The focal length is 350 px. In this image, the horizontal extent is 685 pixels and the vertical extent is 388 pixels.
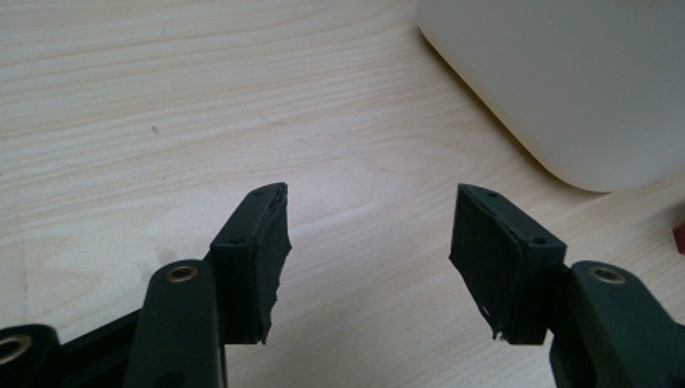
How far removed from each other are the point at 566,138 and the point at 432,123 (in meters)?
0.064

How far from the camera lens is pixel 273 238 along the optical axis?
0.287 feet

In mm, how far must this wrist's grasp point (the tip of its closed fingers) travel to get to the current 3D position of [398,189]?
57

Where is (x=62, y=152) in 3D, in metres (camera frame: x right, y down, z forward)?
(-0.126, -0.019, 0.157)

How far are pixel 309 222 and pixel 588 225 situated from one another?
0.442 feet

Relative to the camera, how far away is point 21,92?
0.172 m

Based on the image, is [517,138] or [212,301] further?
[517,138]

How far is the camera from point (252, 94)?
18.8 centimetres

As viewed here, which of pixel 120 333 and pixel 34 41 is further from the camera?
pixel 34 41

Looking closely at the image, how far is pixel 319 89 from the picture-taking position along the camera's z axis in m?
0.195

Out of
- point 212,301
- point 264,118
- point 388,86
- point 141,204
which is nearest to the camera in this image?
point 212,301

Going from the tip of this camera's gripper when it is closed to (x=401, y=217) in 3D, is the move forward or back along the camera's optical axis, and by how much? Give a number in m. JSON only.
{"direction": "forward", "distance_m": 0.046}

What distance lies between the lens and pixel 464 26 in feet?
0.607

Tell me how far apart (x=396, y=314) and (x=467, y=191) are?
0.215ft

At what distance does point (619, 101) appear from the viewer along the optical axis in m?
0.133

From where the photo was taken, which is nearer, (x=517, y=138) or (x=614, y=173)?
(x=614, y=173)

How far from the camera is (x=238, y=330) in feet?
0.248

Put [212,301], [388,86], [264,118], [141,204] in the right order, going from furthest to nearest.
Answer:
[388,86] > [264,118] > [141,204] > [212,301]

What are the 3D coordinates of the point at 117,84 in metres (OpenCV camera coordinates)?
(-0.117, -0.057, 0.181)

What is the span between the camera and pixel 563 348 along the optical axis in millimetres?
67

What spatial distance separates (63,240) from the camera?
0.137m

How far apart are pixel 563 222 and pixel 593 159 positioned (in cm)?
3.3

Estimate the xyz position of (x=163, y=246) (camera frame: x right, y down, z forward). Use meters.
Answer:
(-0.071, 0.021, 0.140)

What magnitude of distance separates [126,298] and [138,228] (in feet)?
0.093

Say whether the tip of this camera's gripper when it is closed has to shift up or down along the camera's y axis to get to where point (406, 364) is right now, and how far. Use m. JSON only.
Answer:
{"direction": "down", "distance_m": 0.055}

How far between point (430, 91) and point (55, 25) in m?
0.218

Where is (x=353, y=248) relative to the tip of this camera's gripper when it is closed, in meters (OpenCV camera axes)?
(-0.005, 0.015, 0.035)
